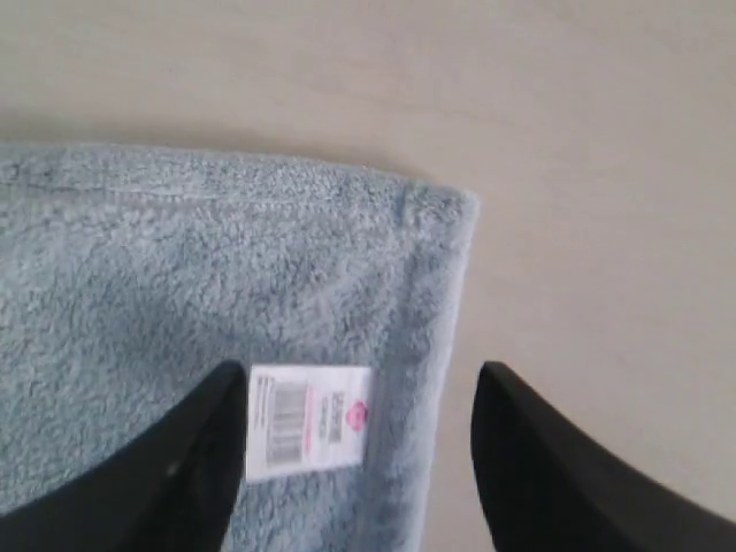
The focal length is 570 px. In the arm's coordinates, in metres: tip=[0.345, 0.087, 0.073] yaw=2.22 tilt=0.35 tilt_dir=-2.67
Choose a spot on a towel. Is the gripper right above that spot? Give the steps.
Towel: at (152, 286)
Spot straight below the gripper: (347, 344)
Gap right in the picture: about -0.062 m
Gap up in the picture: about 0.019 m
Picture right, in the arm's axes = (cos(yaw), sin(yaw)) = (cos(2.22), sin(2.22)) = (-0.605, 0.797)
Picture up, in the arm's axes = (-sin(yaw), cos(yaw)) = (-0.797, -0.605)
Move = gap right * picture right + gap up * picture up = -0.062 * (-0.605, 0.797) + 0.019 * (-0.797, -0.605) = (0.022, -0.061) m
New position = tip + move = (0.345, 0.087) + (0.022, -0.061) = (0.367, 0.026) m
Length of the move = sqrt(0.022^2 + (-0.061)^2) = 0.065 m
Lined up (within 0.02 m)? 0.065 >= 0.02, so no
